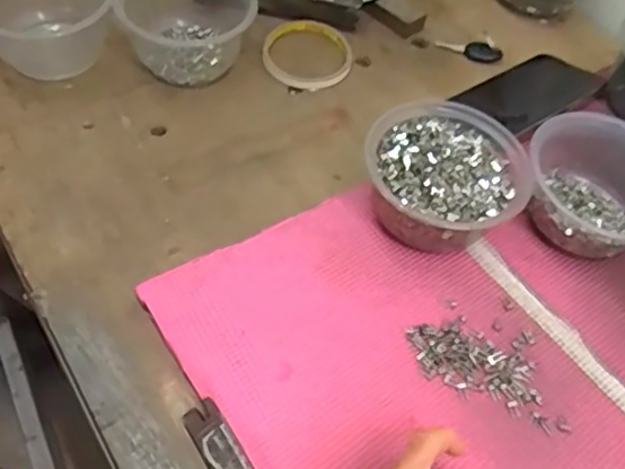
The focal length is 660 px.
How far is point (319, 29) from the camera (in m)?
0.60
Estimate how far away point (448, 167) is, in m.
0.45
